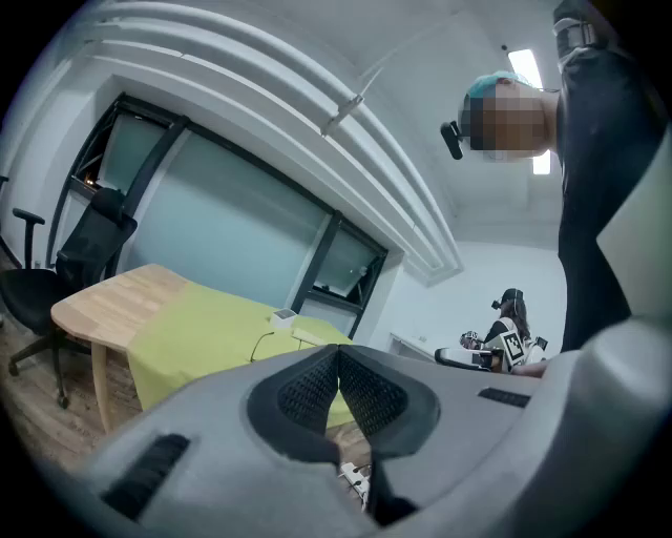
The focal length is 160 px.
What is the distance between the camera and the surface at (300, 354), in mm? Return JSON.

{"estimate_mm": 93}

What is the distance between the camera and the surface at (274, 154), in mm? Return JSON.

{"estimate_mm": 1011}

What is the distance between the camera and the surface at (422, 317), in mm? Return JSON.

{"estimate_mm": 2245}

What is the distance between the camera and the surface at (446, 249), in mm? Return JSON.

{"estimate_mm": 1775}

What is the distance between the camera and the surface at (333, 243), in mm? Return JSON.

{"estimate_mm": 1730}

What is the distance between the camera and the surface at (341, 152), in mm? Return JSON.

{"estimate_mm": 1045}

